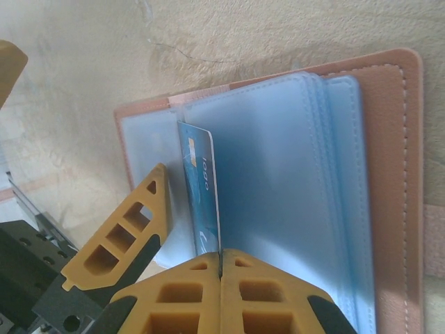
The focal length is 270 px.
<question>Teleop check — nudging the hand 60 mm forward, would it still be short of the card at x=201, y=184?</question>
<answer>Nope</answer>
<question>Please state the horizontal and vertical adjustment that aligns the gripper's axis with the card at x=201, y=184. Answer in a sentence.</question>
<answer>Translate 9 mm to the left and 17 mm up.</answer>
